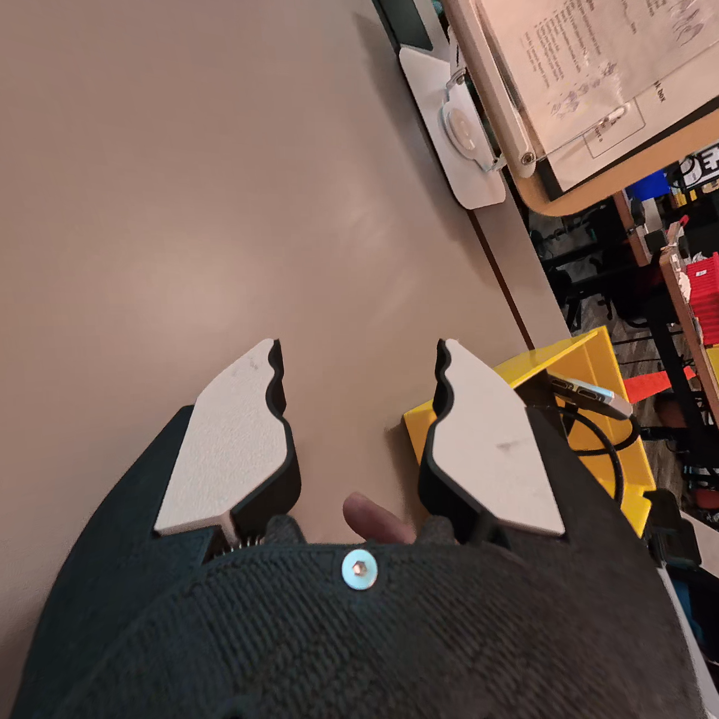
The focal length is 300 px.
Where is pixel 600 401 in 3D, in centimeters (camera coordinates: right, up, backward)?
(21.4, -3.7, -26.8)

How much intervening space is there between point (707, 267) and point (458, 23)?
1.811 metres

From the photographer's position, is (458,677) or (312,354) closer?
(458,677)

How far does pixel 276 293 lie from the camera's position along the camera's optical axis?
9.24 inches

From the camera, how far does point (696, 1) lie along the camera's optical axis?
0.258 m

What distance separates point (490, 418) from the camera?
85 mm

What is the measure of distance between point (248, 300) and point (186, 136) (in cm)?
12.4

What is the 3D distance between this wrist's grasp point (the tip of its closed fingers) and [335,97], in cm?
31.5

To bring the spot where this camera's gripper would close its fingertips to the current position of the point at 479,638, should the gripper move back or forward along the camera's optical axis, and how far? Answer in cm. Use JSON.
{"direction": "back", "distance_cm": 10.2}

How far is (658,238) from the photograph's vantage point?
1.262 m

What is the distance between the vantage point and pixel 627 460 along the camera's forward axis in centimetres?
38.3

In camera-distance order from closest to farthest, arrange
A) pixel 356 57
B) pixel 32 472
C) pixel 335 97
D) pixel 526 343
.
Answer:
1. pixel 32 472
2. pixel 335 97
3. pixel 356 57
4. pixel 526 343

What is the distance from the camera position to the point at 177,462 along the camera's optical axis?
0.072 metres

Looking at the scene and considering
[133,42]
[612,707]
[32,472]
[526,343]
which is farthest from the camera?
[526,343]

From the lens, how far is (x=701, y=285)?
1.286 meters

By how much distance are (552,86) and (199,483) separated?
0.441m

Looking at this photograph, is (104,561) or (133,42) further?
(133,42)

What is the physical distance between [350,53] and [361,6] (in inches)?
3.62

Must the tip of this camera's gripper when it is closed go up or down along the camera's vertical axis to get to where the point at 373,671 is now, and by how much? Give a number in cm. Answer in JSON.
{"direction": "down", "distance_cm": 4.9}

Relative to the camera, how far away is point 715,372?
4.437 ft

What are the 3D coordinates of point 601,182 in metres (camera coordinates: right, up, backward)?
(0.257, 0.188, -0.320)

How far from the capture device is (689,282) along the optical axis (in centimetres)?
135.1

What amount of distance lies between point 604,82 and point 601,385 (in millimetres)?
318

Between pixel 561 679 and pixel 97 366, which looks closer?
pixel 561 679

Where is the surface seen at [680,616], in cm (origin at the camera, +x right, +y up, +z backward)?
(70.4, -56.2, -66.0)

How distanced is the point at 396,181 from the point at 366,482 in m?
0.324

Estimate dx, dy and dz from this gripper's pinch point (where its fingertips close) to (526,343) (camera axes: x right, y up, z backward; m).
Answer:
(0.259, 0.016, -0.323)
